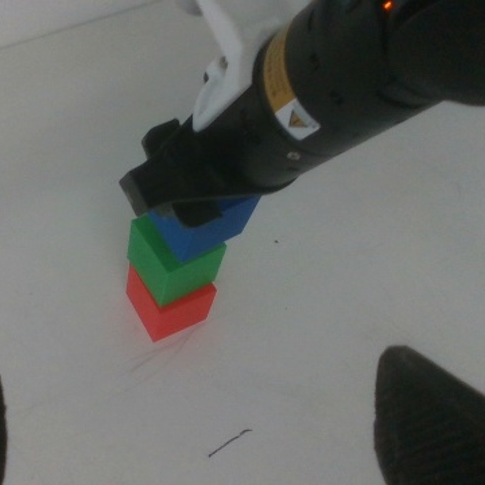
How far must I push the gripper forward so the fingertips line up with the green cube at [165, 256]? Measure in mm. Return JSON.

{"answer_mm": 295}

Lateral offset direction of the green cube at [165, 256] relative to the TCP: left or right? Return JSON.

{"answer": "left"}

